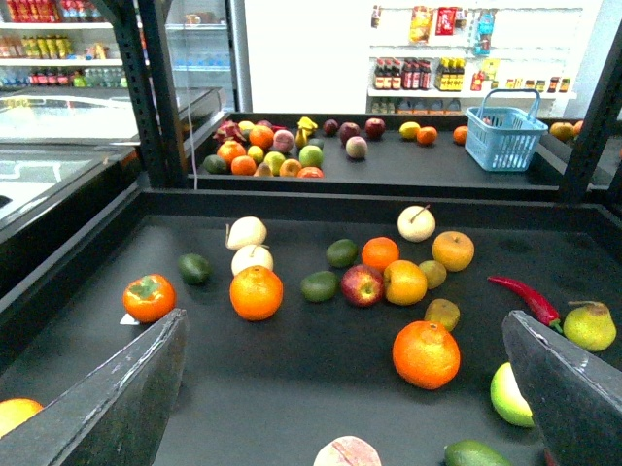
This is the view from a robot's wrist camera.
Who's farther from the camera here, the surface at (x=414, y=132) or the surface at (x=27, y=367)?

the surface at (x=414, y=132)

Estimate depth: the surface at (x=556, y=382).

8.1 cm

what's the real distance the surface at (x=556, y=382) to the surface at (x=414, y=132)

172.0 cm

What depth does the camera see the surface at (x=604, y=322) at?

62.0 cm

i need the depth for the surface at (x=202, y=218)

105.4 cm

